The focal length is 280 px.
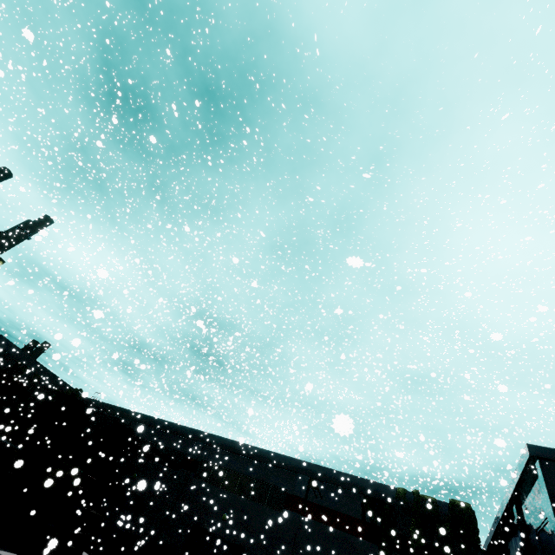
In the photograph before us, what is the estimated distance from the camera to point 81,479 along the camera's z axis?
1931 centimetres

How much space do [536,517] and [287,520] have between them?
61.6 feet

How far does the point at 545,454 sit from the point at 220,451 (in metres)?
25.0

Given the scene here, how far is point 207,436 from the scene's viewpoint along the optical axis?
2770 centimetres

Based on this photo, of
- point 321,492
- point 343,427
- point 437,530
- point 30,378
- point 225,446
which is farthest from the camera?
point 30,378

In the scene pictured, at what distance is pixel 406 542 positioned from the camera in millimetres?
17828

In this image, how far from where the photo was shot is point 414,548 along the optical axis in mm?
17203

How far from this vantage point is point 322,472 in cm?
2216

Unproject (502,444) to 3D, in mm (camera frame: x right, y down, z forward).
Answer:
(4454, 3304, 5492)

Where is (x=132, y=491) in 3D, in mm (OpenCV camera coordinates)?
(-13675, 20124, 26125)

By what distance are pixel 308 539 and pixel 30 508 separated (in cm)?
1803

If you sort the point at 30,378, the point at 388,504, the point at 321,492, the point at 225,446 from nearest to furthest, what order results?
the point at 388,504, the point at 321,492, the point at 225,446, the point at 30,378

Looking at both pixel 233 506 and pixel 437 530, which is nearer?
pixel 437 530

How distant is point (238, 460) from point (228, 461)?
103 cm

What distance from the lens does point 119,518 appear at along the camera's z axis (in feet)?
81.8

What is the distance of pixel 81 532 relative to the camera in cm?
1927

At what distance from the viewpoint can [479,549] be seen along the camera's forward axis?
16438 mm

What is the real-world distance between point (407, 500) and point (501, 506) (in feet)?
52.7

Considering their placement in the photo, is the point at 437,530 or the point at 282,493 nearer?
the point at 437,530

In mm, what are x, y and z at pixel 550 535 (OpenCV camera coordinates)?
(18597, 17591, 18922)

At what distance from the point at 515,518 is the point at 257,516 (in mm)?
22633

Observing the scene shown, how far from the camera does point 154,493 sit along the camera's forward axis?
2527 cm

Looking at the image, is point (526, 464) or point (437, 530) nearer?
point (437, 530)
